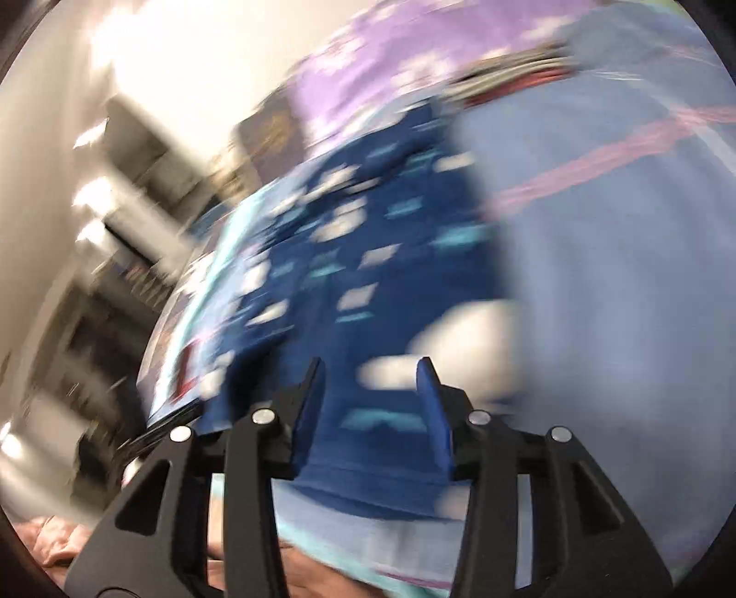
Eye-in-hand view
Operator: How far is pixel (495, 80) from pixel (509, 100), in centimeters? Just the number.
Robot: 5.2
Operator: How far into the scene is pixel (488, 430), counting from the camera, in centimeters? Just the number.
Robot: 6.8
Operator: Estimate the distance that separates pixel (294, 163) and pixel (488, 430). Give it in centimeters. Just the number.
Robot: 140.3
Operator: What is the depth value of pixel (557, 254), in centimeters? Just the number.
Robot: 14.4
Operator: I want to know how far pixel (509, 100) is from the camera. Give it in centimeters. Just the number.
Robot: 29.2
